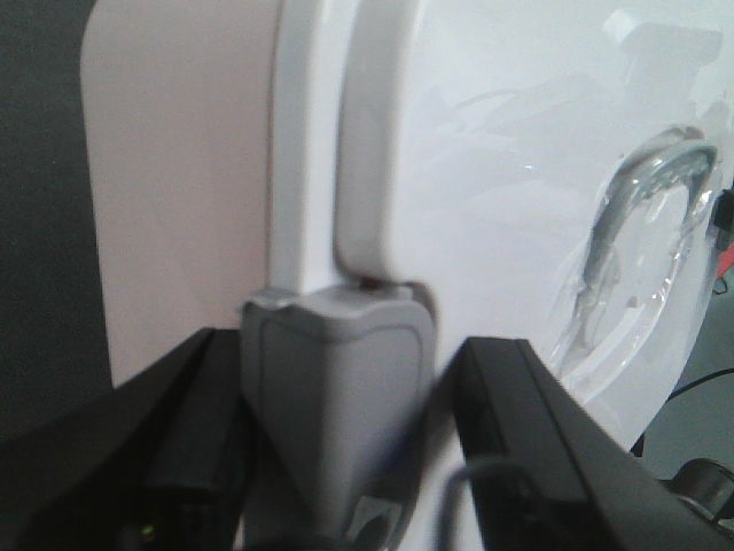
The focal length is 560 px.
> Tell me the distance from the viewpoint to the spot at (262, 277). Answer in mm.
93 millimeters
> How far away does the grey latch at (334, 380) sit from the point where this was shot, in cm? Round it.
8 centimeters
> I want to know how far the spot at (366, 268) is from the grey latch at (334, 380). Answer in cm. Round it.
2 centimeters
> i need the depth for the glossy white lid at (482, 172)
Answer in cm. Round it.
10 centimeters
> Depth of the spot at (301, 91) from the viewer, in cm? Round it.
8 centimeters
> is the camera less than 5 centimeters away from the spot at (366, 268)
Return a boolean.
false
